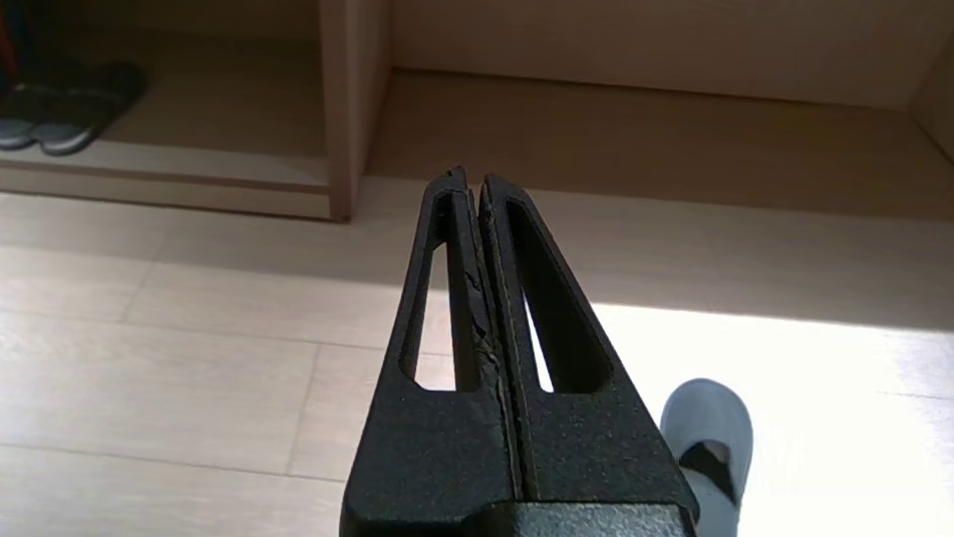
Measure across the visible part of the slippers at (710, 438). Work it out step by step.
Real size ≈ 17.2 cm
Endpoints: (690, 381), (739, 519)
Apparent size = √((739 - 690)² + (519 - 381)²) = 146 px
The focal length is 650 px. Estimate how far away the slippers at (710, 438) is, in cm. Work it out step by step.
Distance from the camera = focal length × real size / apparent size = 650 × 17.2 / 146 = 76.6 cm
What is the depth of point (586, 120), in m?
1.35
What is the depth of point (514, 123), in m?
1.33
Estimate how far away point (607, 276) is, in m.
1.03
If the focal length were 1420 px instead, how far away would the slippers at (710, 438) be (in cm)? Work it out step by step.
Distance from the camera = focal length × real size / apparent size = 1420 × 17.2 / 146 = 167.3 cm
